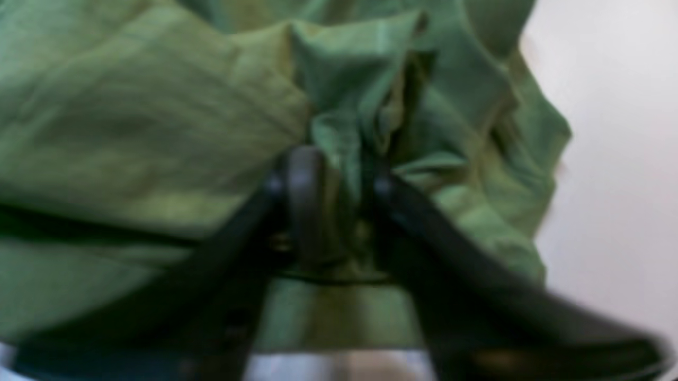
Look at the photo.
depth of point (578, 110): 146 mm
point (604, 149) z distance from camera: 148 mm
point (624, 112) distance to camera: 149 mm
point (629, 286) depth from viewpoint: 151 mm
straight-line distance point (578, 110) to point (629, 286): 97 mm
